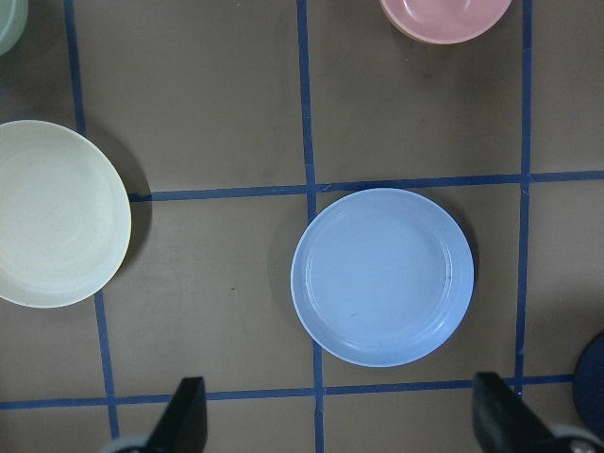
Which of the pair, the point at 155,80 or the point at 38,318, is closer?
the point at 155,80

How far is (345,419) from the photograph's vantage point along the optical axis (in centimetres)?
52.7

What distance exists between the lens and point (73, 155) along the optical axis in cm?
46.7

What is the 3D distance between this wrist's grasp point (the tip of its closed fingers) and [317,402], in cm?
39.4

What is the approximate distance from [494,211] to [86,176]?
0.45 m

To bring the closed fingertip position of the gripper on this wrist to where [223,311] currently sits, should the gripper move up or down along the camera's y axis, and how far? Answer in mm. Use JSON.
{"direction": "down", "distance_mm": 41}

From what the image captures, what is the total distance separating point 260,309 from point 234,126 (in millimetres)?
207

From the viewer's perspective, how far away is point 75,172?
474mm

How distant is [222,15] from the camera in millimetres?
460

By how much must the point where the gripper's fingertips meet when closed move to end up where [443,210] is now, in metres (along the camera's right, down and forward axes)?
(0.136, -0.074, 0.306)

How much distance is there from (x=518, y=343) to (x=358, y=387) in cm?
19.5

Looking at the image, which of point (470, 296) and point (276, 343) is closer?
point (470, 296)

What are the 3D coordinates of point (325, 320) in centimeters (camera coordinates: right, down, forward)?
(2.4, 10.8, 50.5)

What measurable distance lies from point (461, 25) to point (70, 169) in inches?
17.23

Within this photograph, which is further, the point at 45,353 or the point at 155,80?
the point at 45,353

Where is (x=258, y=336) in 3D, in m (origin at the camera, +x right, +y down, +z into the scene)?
(-0.053, 0.128, 0.512)

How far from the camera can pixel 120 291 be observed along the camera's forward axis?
502 mm

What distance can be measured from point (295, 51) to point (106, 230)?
28.3cm

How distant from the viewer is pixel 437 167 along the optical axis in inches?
19.08

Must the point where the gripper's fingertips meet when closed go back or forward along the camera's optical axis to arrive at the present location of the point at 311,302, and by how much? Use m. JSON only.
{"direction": "forward", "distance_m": 0.342}

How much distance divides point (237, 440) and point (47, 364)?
241 millimetres

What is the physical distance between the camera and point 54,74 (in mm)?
467

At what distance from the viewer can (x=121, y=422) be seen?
20.70 inches

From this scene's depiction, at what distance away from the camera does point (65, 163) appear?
0.47 metres

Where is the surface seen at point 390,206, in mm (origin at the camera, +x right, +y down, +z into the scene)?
(94, -22, 480)
